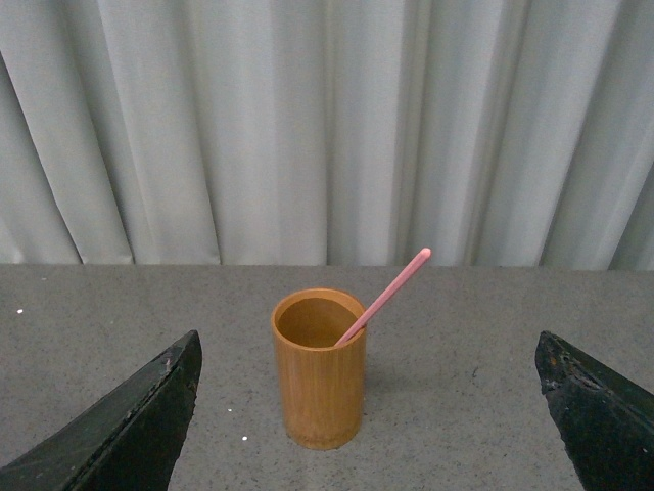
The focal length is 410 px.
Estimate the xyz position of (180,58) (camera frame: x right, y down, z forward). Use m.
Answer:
(-0.183, -0.238, 0.502)

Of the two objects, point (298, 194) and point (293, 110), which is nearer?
point (293, 110)

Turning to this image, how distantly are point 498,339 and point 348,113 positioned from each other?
358 millimetres

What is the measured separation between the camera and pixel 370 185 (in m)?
0.606

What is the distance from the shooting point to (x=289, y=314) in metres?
0.366

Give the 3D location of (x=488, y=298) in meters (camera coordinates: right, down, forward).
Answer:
(0.231, 0.069, 0.582)

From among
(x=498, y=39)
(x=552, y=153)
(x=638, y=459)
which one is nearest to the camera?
(x=638, y=459)

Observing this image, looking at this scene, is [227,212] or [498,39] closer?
[498,39]

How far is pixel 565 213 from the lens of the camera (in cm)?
66.0

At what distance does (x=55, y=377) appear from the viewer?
45.3cm

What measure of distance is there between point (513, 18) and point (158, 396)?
0.594 m

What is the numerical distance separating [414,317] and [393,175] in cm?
20.5

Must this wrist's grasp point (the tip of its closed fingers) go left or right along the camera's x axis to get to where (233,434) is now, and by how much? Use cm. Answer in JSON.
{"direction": "left", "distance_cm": 9.9}

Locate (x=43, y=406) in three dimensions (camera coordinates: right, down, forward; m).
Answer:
(-0.297, 0.163, 0.421)

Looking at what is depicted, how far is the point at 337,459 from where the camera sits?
371mm

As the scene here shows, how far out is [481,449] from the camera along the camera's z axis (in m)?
0.379

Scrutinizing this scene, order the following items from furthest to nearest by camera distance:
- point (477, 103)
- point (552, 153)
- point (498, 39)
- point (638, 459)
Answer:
point (552, 153)
point (477, 103)
point (498, 39)
point (638, 459)

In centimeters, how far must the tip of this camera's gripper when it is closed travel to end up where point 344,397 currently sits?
27.1

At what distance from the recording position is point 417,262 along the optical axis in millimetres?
281

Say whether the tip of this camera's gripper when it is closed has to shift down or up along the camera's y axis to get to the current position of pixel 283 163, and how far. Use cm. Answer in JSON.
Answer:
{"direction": "up", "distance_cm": 14.2}

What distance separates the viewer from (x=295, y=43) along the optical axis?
0.490 metres

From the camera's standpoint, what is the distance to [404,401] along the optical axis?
0.426m

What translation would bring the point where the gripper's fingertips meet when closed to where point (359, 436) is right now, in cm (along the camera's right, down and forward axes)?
(2.3, 15.7, 29.1)

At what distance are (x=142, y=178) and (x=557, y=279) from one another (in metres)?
0.630

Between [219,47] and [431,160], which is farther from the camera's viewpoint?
[431,160]

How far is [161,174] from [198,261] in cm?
15.3

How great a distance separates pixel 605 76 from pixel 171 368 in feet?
2.220
